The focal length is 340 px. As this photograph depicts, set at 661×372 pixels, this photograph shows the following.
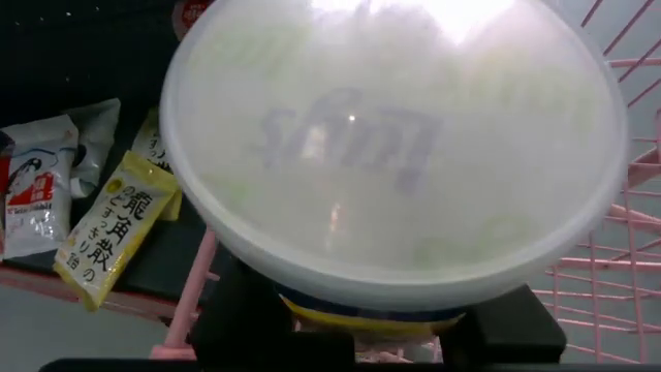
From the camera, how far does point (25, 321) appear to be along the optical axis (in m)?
1.078

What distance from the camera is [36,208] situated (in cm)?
49.6

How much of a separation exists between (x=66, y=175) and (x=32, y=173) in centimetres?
6.7

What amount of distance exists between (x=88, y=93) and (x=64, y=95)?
0.055m

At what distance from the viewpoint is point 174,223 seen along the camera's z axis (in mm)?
452

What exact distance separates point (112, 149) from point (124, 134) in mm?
31

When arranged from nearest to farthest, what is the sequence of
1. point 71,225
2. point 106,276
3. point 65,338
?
point 106,276
point 71,225
point 65,338

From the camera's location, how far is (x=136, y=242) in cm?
43.1

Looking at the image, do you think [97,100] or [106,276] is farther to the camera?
[97,100]

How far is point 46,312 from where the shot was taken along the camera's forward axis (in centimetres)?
105.2

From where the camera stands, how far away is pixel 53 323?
40.92 inches

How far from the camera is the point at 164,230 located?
1.478 feet

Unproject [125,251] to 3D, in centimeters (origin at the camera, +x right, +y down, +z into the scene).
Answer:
(-25.5, 8.1, 42.6)

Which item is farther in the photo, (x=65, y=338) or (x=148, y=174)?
(x=65, y=338)

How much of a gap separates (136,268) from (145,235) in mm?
45

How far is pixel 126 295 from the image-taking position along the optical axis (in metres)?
0.425

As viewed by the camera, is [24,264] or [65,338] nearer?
[24,264]

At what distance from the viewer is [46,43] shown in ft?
1.568

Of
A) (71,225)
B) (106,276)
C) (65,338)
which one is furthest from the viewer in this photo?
(65,338)

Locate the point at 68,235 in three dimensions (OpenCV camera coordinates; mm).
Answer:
(-381, 70, 497)

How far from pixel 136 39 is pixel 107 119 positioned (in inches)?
7.63

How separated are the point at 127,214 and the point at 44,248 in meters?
0.154

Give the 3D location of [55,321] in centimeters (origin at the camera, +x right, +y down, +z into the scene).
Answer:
(-84.0, 41.4, 104.5)
